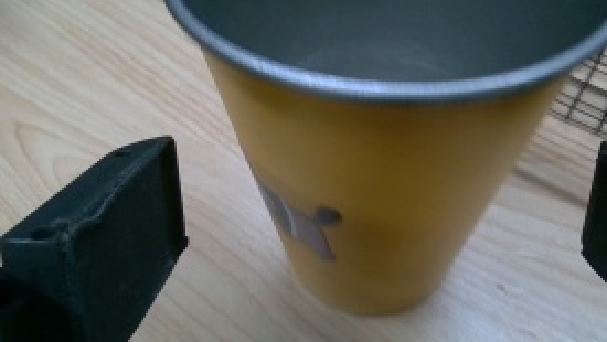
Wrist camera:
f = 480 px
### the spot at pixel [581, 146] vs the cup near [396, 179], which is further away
The spot at pixel [581, 146].

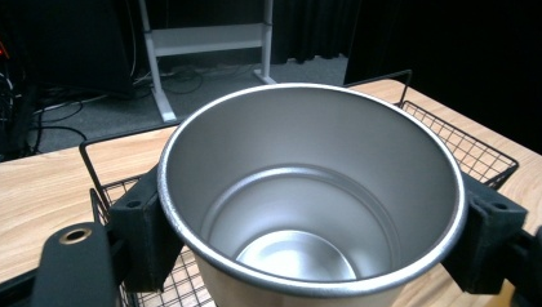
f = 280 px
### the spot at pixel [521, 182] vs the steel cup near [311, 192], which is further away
The spot at pixel [521, 182].

